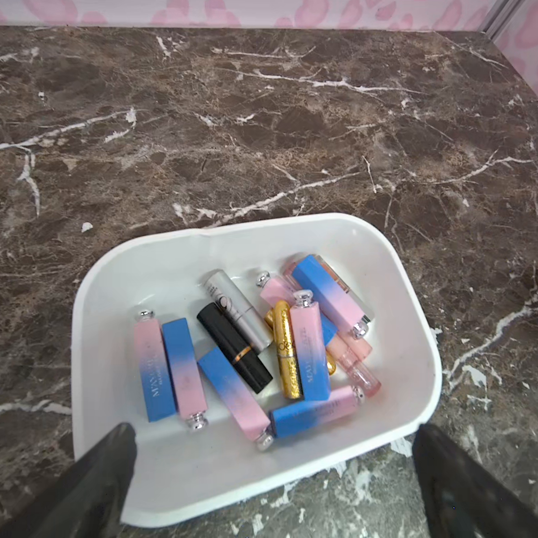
(1) Picture-wise, is the pink-to-blue square lipstick tube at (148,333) up or down from the storage box at (205,469)? Answer in JSON.
Solution: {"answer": "up"}
(2) hey, quick one: which side does the pink-to-blue square lipstick tube need to scoot toward to be centred horizontally in the picture? Answer in JSON.
Solution: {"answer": "right"}
